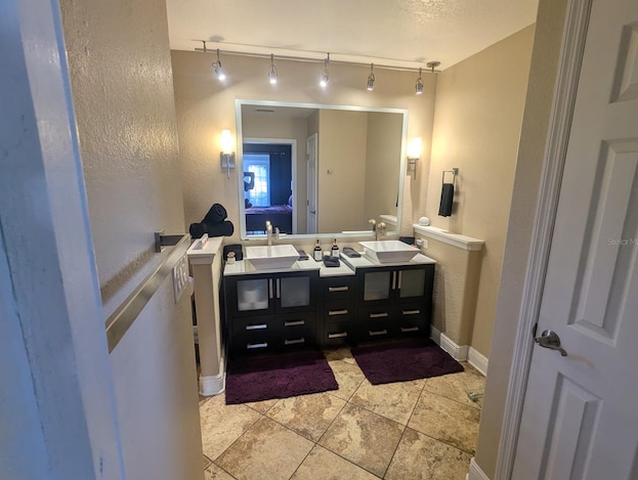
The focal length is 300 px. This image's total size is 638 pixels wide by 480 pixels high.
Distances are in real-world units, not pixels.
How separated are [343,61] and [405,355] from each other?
8.91 ft

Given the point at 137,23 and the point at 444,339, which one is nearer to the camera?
the point at 137,23

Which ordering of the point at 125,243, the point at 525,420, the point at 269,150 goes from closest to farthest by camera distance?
the point at 125,243 < the point at 525,420 < the point at 269,150

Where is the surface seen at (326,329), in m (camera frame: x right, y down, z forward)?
(0.07, 0.81, 2.75)

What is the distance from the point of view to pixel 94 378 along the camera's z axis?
371 mm

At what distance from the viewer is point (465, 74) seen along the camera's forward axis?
2596mm

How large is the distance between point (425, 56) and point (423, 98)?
1.54 ft

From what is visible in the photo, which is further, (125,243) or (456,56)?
(456,56)

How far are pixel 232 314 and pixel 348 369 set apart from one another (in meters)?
1.07

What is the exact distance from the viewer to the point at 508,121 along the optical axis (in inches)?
85.8

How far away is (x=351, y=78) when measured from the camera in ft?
9.35

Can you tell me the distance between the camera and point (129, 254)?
2.03ft

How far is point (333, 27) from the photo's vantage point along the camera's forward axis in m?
2.09

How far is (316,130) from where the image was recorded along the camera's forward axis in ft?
9.59

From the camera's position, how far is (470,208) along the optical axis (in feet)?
8.45

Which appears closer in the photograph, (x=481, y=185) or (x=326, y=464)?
(x=326, y=464)

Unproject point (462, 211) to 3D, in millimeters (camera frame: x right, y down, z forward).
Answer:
(1267, -252, 2669)

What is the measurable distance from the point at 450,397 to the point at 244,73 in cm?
310

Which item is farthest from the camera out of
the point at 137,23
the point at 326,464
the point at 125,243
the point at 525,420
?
the point at 326,464

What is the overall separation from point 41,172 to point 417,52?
287 cm

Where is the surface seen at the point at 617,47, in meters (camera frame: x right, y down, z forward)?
(0.88, -0.57, 0.89)

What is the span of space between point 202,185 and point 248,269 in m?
0.88

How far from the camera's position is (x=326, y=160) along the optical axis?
3022 mm
